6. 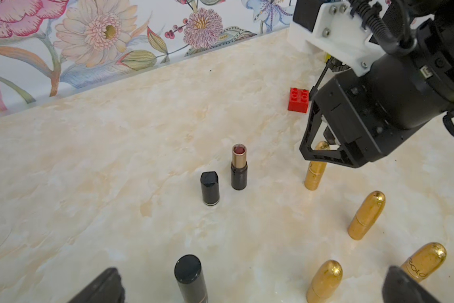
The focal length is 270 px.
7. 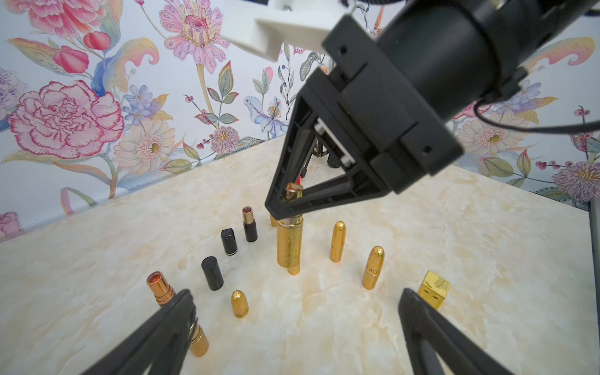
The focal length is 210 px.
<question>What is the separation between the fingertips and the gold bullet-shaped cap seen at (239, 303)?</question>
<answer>201 mm</answer>
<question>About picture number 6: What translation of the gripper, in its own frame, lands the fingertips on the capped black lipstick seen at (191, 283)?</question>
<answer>left: 46 mm, down: 92 mm, forward: 65 mm</answer>
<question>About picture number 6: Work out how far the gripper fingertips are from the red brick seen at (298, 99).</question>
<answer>368 mm</answer>
